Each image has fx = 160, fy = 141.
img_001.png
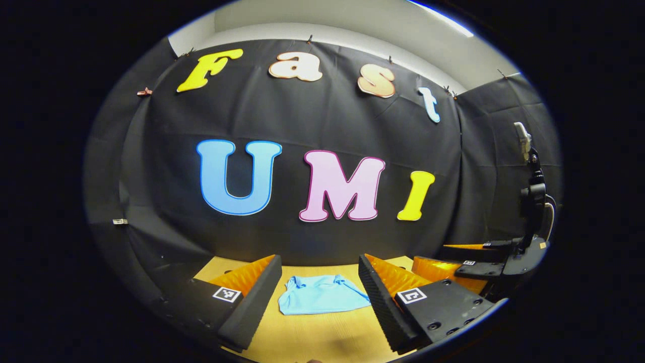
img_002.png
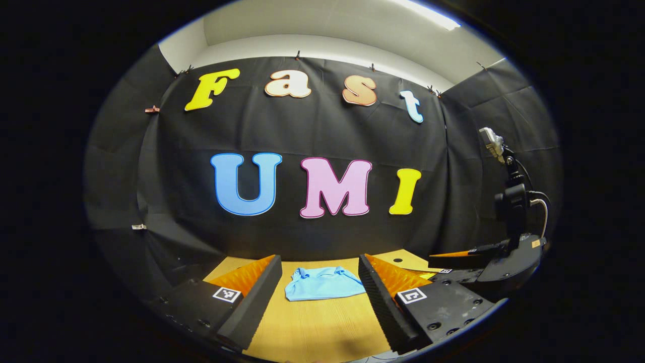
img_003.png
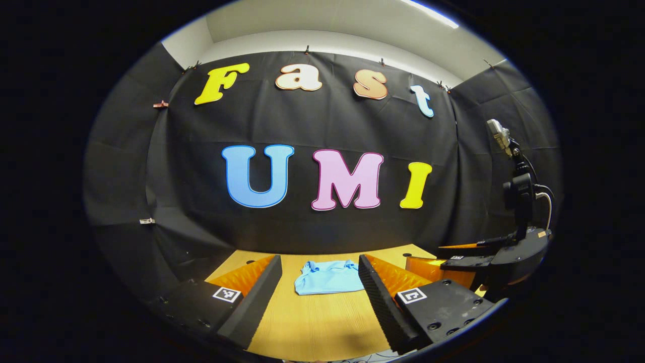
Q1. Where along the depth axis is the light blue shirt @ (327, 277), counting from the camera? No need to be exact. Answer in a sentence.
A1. In camera coordinates, the light blue shirt @ (327, 277) has a depth of 57cm.

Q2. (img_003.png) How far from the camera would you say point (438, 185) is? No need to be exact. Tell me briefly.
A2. The picture puts point (438, 185) at a depth of 79cm.

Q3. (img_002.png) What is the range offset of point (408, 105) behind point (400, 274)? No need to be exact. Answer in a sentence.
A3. Compared with point (400, 274), point (408, 105) is farther from the lens by 69cm.

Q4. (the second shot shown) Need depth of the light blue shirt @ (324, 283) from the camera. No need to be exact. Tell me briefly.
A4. The light blue shirt @ (324, 283) sits 56cm from the camera.

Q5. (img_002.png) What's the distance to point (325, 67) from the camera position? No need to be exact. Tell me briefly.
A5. The distance from the camera to point (325, 67) is 71cm.

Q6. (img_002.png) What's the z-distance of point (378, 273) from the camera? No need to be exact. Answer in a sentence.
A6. Relative to the camera, point (378, 273) sits at a depth of 10cm.

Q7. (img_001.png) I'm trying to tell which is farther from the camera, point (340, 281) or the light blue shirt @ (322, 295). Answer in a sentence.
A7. Between point (340, 281) and the light blue shirt @ (322, 295), the object deeper in the scene is point (340, 281).

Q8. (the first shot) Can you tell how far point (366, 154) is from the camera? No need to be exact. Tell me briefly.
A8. The camera's distance to point (366, 154) comes out to 64cm.

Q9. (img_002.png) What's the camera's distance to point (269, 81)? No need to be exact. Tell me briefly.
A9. The estimated depth of point (269, 81) from the camera is 65cm.

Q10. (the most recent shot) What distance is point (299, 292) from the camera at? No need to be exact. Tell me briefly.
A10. Point (299, 292) has a depth from the camera of 45cm.

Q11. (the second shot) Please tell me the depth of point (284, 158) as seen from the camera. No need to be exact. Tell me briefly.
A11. The distance between the lens and point (284, 158) is 69cm.

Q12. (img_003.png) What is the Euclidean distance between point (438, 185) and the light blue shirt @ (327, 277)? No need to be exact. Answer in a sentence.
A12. The light blue shirt @ (327, 277) lies at a distance from point (438, 185) of about 82cm.

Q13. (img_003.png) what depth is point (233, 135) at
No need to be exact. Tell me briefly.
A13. The depth of point (233, 135) is 64cm.

